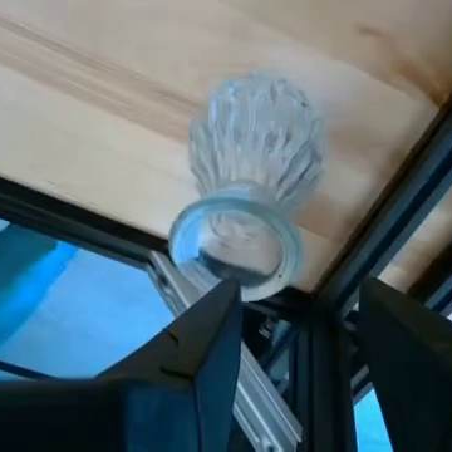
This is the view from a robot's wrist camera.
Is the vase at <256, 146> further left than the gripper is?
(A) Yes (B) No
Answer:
A
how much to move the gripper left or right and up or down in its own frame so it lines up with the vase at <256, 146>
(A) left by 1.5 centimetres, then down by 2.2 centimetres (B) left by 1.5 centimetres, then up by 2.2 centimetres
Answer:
B
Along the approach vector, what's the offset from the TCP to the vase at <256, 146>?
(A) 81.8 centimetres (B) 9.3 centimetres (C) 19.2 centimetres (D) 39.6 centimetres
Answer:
B
